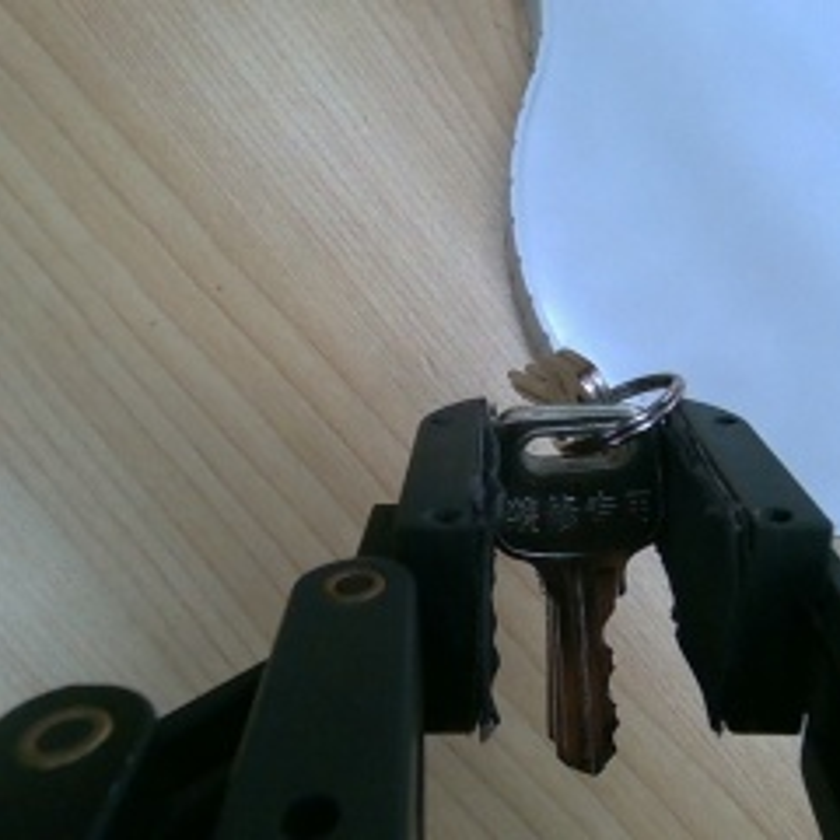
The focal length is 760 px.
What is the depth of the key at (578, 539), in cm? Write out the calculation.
Real span ≈ 4.7 cm
Endpoints: (572, 764), (582, 407)
Span in pixels = √((582 - 572)² + (764 - 407)²) = 357 px
Depth = focal length · real span / span in pixels = 760 · 4.7 / 357 = 10.0 cm
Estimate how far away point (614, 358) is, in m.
0.186
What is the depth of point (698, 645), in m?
0.086
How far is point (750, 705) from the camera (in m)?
0.079
